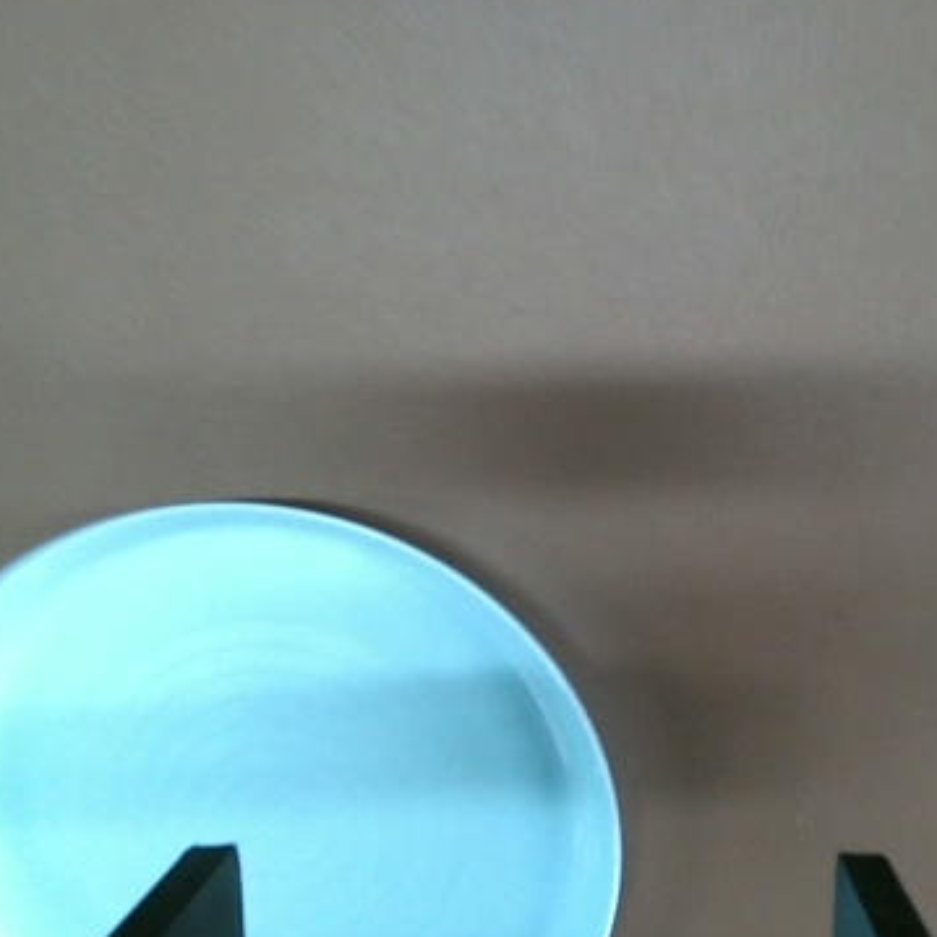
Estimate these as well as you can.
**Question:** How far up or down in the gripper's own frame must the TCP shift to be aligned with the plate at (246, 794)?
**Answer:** 27 millimetres down

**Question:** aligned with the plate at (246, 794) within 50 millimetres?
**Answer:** no

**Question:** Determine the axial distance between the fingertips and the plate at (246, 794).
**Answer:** about 101 millimetres

